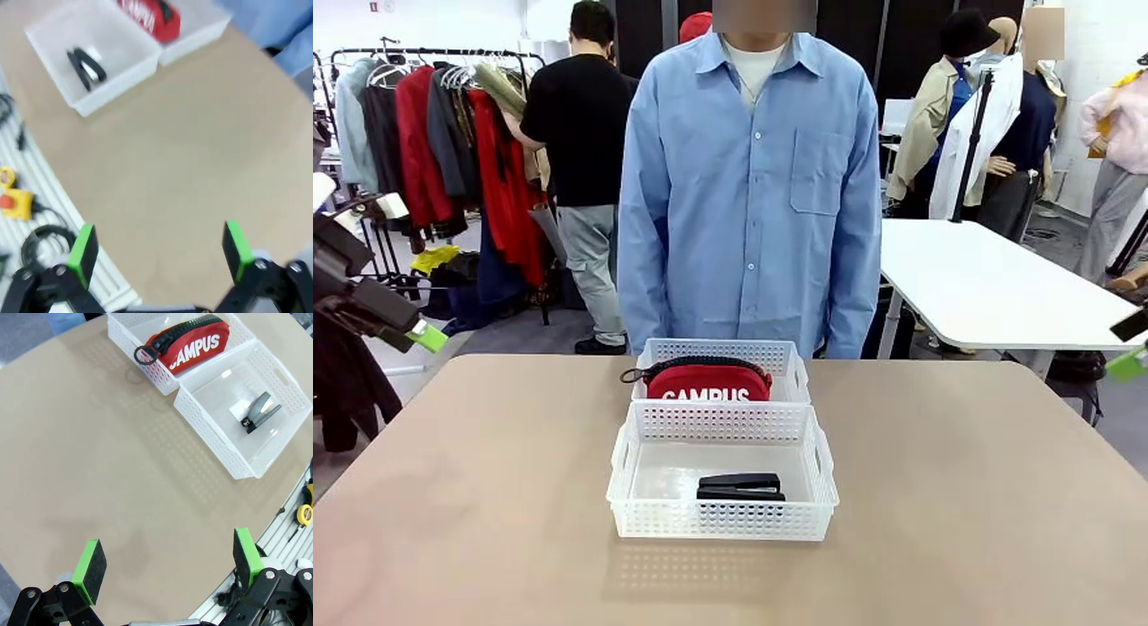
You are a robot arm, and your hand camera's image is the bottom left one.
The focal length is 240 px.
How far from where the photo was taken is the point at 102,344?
447 millimetres

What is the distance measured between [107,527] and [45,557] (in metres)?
0.115

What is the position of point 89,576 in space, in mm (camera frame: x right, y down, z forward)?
(-34, 54, 108)

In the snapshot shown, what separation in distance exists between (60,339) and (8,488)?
328 mm

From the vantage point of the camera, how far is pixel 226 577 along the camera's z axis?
398 mm

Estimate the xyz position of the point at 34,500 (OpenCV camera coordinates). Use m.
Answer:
(-0.199, 0.050, 0.348)

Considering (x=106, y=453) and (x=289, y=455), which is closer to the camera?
(x=106, y=453)

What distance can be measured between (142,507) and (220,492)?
0.496 ft

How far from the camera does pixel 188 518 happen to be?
407mm

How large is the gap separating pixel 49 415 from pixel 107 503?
0.614 ft

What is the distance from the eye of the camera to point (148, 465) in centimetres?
41.1

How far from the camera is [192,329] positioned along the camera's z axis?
0.386 metres

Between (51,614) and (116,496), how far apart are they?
297mm

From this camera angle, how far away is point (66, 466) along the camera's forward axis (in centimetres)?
37.4

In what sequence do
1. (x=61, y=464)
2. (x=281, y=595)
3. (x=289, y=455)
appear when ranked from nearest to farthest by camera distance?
1. (x=281, y=595)
2. (x=61, y=464)
3. (x=289, y=455)

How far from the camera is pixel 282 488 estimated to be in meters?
0.477

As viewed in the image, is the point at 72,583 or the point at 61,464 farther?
the point at 61,464

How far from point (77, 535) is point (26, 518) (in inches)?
3.57

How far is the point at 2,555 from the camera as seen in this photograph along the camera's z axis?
31.1 cm

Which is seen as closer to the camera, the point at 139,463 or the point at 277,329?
the point at 139,463

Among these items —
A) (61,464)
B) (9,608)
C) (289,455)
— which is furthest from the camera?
(9,608)

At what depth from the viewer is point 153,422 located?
43.2 cm

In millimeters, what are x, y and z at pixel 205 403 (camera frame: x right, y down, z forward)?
(102, -137, 469)
